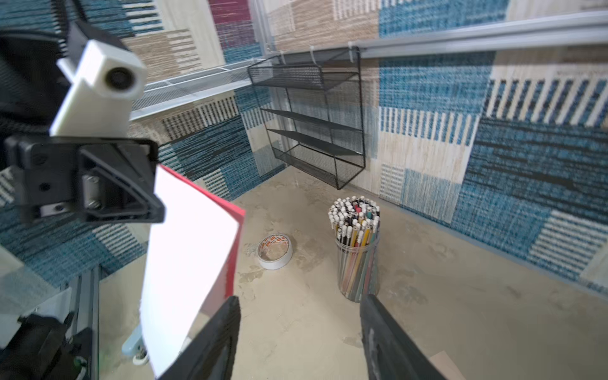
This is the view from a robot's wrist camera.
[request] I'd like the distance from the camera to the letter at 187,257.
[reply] ~152 mm.
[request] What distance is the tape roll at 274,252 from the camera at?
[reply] ~556 mm.
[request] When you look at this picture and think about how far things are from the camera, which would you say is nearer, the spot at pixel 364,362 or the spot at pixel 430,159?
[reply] The spot at pixel 364,362.
